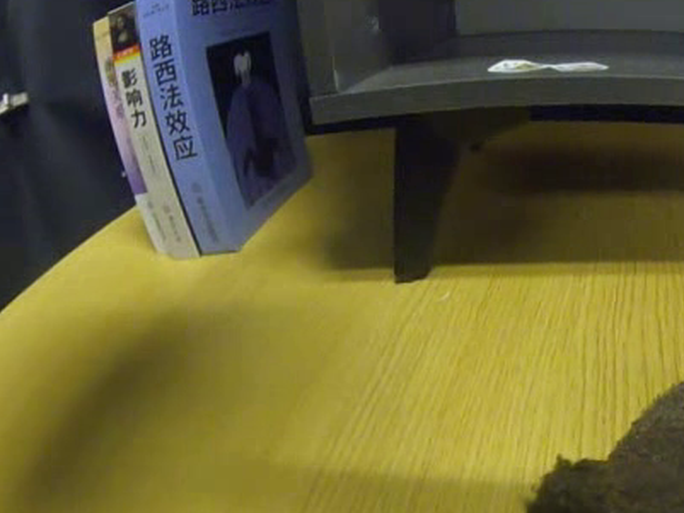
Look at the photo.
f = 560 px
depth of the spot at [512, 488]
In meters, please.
Approx. 0.174 m.
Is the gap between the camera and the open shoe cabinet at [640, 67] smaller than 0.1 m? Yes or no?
No.
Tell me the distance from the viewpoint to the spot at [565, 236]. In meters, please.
Approx. 0.335 m.
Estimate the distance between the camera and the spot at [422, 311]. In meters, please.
Approx. 0.295 m.
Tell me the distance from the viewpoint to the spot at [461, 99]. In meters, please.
Approx. 0.243 m.
